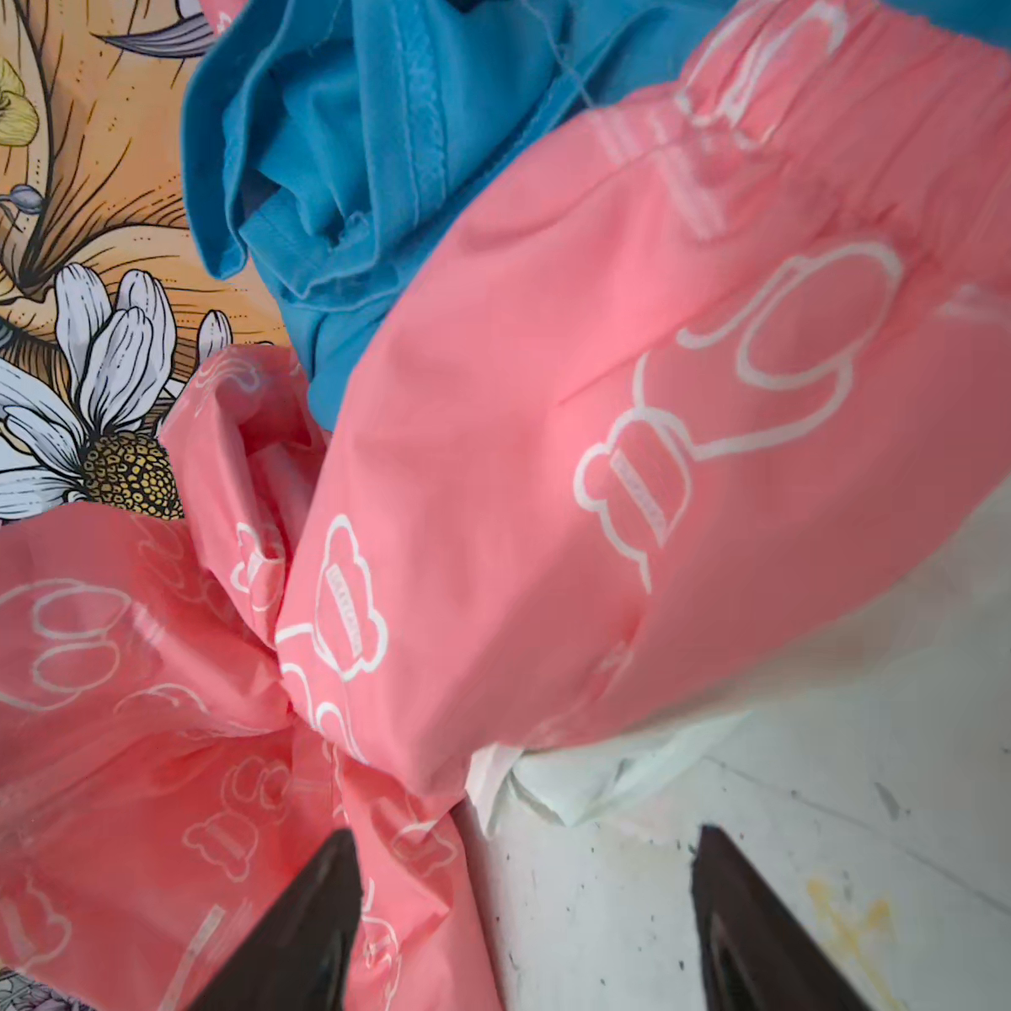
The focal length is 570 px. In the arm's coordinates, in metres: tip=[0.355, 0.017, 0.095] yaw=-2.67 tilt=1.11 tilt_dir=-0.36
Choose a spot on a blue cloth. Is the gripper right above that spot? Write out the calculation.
Blue cloth: at (329, 191)
Going straight down, the gripper lands at: (784, 801)
Gap right in the image ≈ -0.052 m
Gap up in the image ≈ 0.152 m
Image right, in the arm's axes = (cos(yaw), sin(yaw)) = (cos(-2.67), sin(-2.67)) = (-0.891, -0.454)
Image up, in the arm's axes = (-sin(yaw), cos(yaw)) = (0.454, -0.891)
Move = gap right × image right + gap up × image up = -0.052 × (-0.891, -0.454) + 0.152 × (0.454, -0.891) = (0.115, -0.112) m
Target = tip + move = (0.355, 0.017) + (0.115, -0.112) = (0.470, -0.095) m
Length of the move = √(0.115² + (-0.112)²) = 0.161 m
Lined up (within 0.02 m)? 0.161 ≥ 0.02, so no
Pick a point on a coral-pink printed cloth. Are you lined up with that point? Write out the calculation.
Coral-pink printed cloth: at (138, 794)
Going straight down, the gripper lands at: (784, 801)
Gap right in the image ≈ -0.196 m
Gap up in the image ≈ -0.009 m
Image right, in the arm's axes = (cos(yaw), sin(yaw)) = (cos(-2.67), sin(-2.67)) = (-0.891, -0.454)
Image up, in the arm's axes = (-sin(yaw), cos(yaw)) = (0.454, -0.891)
Move = gap right × image right + gap up × image up = -0.196 × (-0.891, -0.454) + (-0.009) × (0.454, -0.891) = (0.171, 0.097) m
Target = tip + move = (0.355, 0.017) + (0.171, 0.097) = (0.526, 0.114) m
Length of the move = √(0.171² + 0.097²) = 0.197 m
Lined up (within 0.02 m)? 0.197 ≥ 0.02, so no
